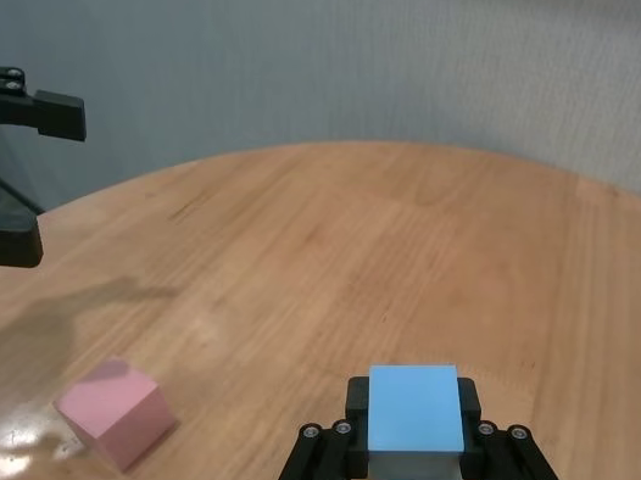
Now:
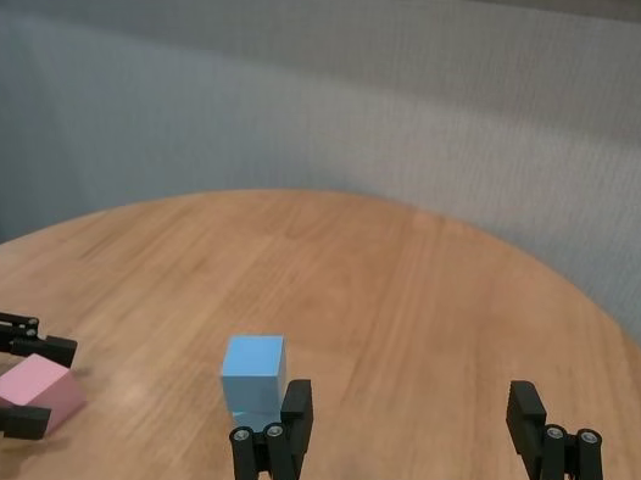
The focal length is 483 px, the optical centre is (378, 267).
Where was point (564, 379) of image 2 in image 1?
out of view
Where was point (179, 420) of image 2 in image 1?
hidden
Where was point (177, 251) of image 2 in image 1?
[283, 216]
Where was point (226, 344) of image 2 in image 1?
[353, 350]
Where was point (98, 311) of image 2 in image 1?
[191, 290]
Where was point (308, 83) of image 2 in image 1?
[449, 5]
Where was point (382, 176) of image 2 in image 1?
[534, 130]
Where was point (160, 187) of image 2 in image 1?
[253, 135]
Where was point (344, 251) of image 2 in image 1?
[493, 228]
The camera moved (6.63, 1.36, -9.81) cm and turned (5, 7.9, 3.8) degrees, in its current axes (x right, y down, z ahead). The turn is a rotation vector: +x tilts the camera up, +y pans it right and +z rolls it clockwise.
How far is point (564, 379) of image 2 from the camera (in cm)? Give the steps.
In image 1: out of view, so can't triangulate
Depth by eye ≈ 34.1 cm
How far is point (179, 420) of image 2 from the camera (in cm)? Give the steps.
In image 1: hidden, so can't triangulate
Depth by eye ≈ 29.5 cm
